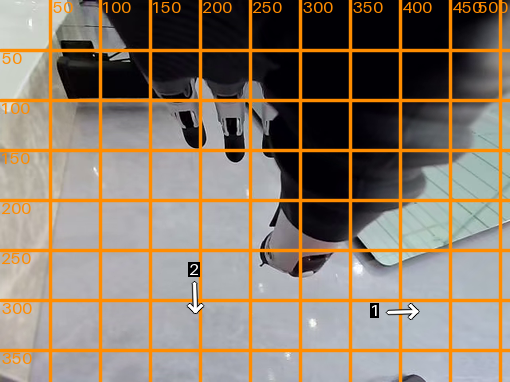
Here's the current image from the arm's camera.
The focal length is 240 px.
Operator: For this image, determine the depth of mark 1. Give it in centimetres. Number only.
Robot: 23.5
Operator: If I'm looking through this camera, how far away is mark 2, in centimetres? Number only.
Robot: 20.2
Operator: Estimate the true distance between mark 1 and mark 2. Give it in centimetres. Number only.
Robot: 21.3
